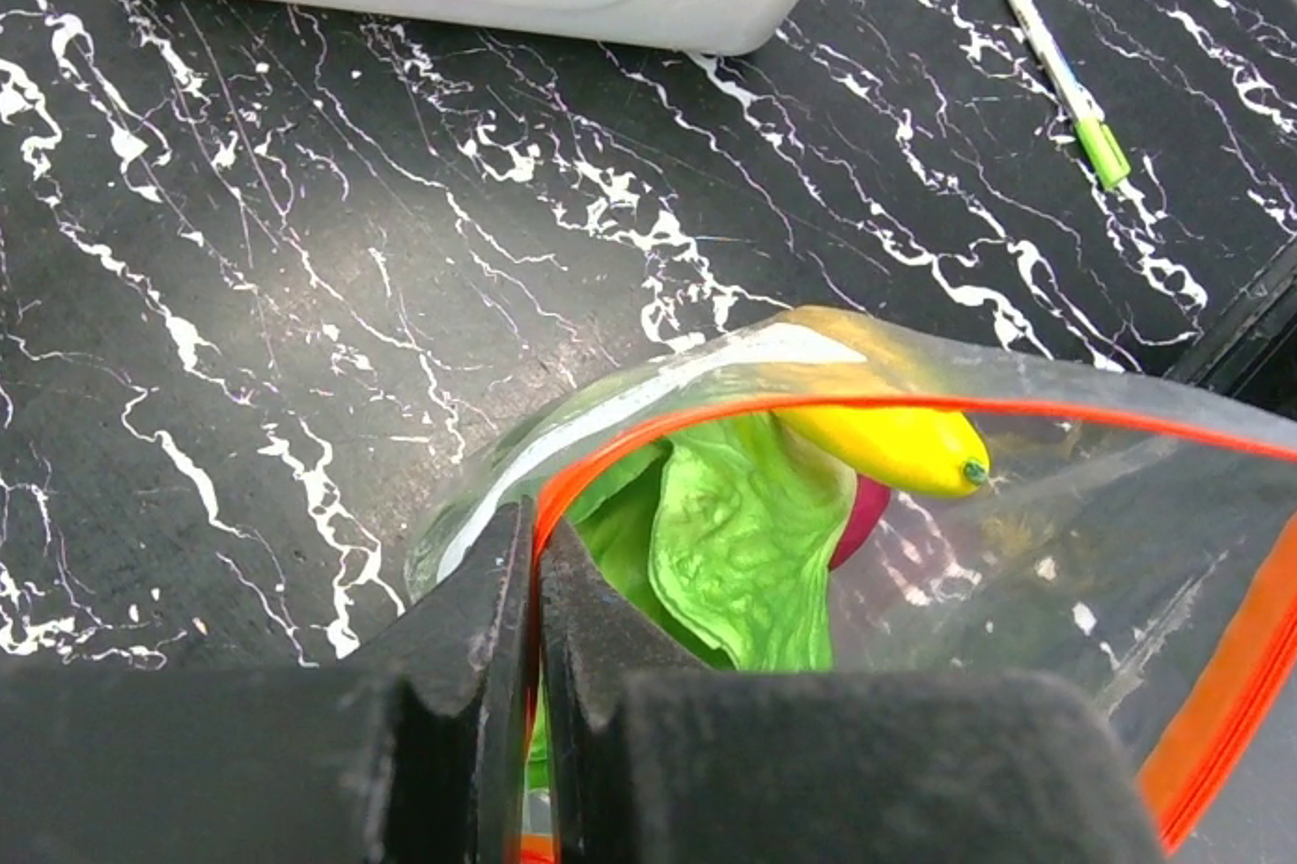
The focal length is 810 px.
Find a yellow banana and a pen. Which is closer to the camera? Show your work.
Yellow banana: pixel (913, 445), depth ~ 19.7 cm
Pen: pixel (1105, 159), depth ~ 46.7 cm
Comparison: 19.7 < 46.7
Closer: yellow banana
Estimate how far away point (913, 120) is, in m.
0.466
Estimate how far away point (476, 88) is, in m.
0.436
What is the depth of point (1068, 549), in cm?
40.4
